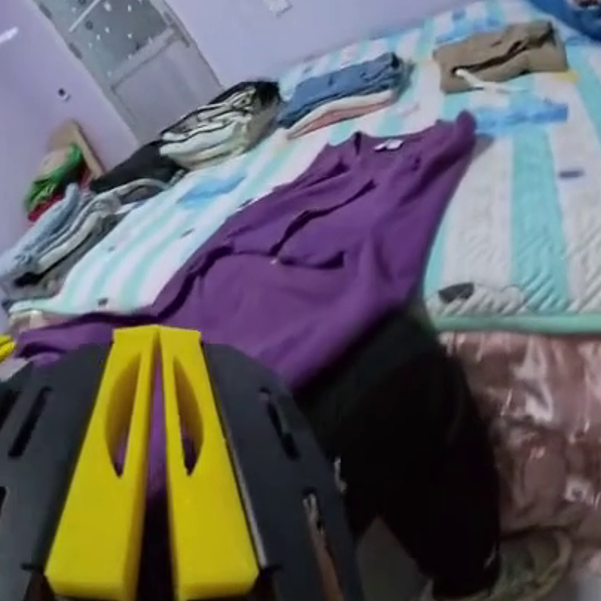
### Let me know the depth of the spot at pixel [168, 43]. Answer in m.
I'd say 2.121 metres.

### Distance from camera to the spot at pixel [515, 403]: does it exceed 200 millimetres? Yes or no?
Yes.

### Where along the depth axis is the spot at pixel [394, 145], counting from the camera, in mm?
Roughly 764 millimetres from the viewpoint.

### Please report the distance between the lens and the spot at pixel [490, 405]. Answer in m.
That's 0.490 metres.

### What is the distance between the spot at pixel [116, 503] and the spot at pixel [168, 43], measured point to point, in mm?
It comes to 2646 millimetres.

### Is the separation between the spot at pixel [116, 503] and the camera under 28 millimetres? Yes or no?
No.

